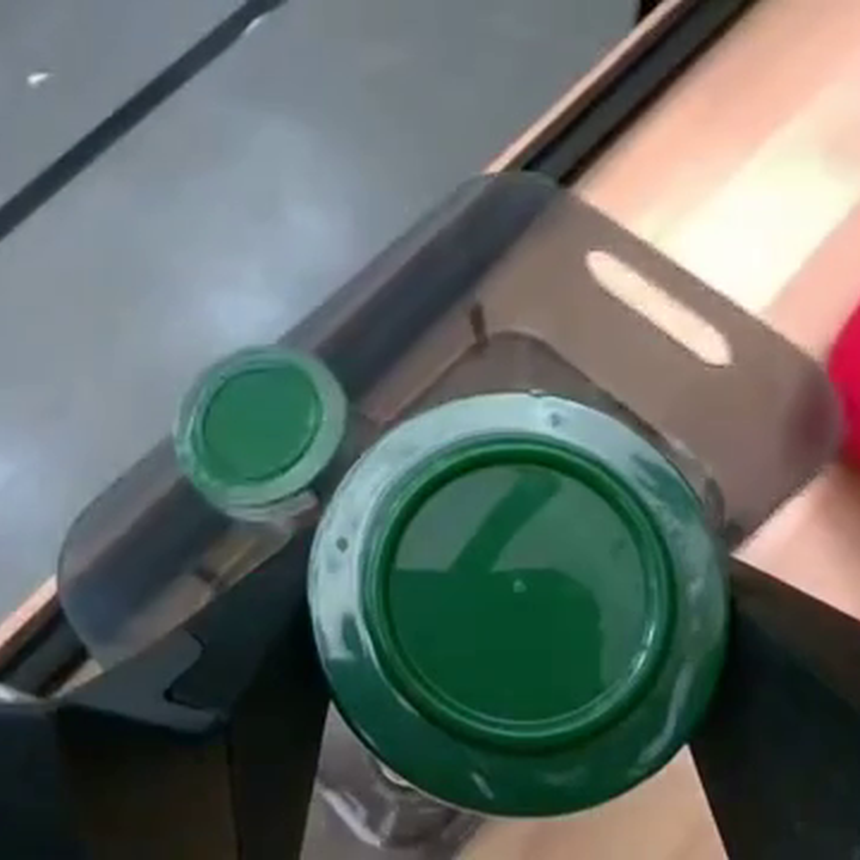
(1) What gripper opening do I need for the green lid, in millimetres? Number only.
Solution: 43
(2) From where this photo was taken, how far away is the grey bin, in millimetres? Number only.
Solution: 307
